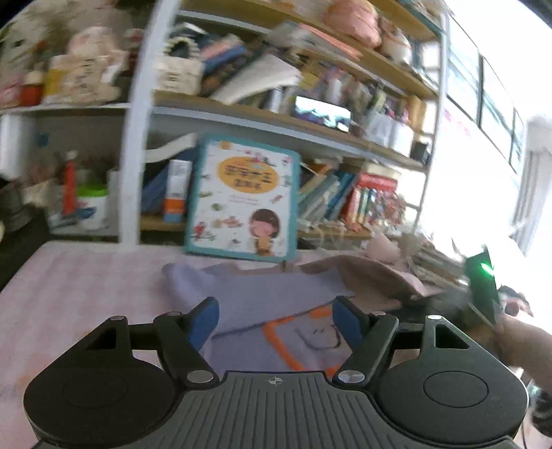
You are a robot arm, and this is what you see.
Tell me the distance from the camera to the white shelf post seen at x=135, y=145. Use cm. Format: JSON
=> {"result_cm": 42.7}
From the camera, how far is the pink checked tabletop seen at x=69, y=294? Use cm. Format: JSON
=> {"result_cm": 27.8}
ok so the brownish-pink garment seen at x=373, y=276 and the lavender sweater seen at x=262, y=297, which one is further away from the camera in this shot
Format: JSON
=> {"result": "brownish-pink garment"}
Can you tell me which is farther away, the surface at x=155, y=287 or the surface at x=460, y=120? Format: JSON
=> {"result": "surface at x=460, y=120"}
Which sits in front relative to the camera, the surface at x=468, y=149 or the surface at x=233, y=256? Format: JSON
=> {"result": "surface at x=233, y=256"}
